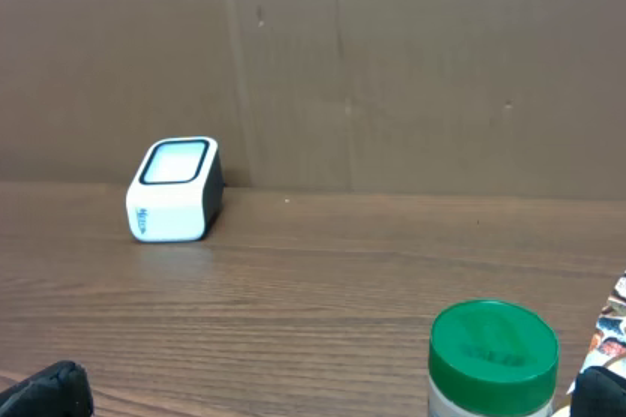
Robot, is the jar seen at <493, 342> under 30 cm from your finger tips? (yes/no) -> Yes.
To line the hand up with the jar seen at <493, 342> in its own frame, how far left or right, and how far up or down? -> Right 7.7 cm; down 9.4 cm.
